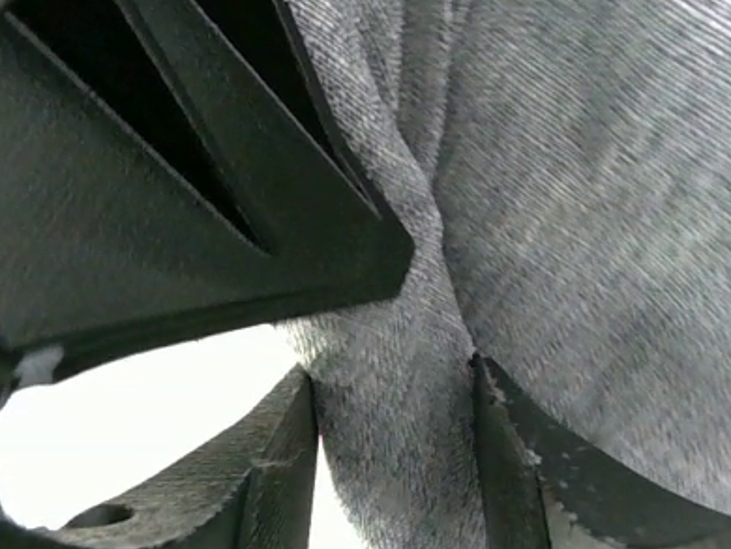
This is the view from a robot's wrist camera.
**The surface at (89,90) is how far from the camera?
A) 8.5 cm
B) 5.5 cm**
A

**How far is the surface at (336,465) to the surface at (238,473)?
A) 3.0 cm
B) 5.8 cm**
B

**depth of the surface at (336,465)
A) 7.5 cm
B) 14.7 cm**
B

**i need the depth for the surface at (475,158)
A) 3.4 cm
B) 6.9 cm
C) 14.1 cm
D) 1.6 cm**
C

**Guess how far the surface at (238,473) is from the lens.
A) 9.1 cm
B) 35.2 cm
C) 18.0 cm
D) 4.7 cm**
A

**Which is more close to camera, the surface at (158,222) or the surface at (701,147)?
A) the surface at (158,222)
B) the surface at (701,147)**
A

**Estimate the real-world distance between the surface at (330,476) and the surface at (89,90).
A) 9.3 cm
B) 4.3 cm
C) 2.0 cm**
A

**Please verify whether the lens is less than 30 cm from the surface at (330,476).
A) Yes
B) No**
A

